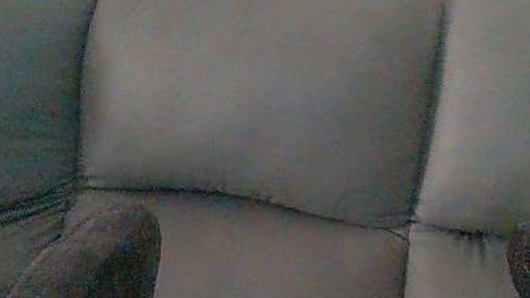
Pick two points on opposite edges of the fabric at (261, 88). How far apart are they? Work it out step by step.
True size ≈ 49.9 cm
Opposite edges: (86, 67), (429, 110)
Size in pixels = √((429 − 86)² + (110 − 67)²) = 346 px
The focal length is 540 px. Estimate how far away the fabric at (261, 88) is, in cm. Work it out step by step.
Depth = focal length × true size ÷ size in pixels = 540 × 49.9 ÷ 346 = 77.9 cm
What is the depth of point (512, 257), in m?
0.104
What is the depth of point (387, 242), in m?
0.764
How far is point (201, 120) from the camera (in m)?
0.741
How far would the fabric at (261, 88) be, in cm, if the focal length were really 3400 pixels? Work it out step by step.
Depth = focal length × true size ÷ size in pixels = 3400 × 49.9 ÷ 346 = 490.3 cm
